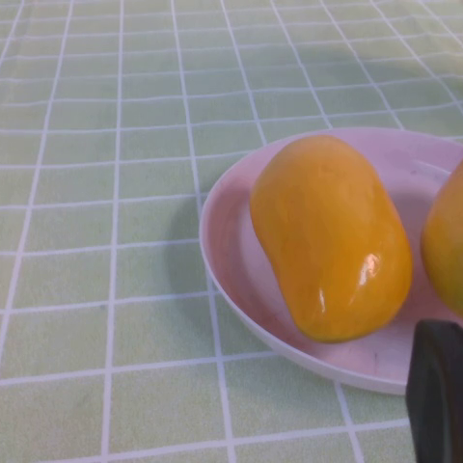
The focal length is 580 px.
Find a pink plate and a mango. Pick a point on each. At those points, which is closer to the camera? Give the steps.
Pink plate: at (412, 163), depth ≈ 35.7 cm
Mango: at (331, 235), depth ≈ 23.4 cm
Compare the depths: 23.4 < 35.7
Closer to the camera: mango
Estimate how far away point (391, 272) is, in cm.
23.1
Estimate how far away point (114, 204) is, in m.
0.34
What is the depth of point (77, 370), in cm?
25.5
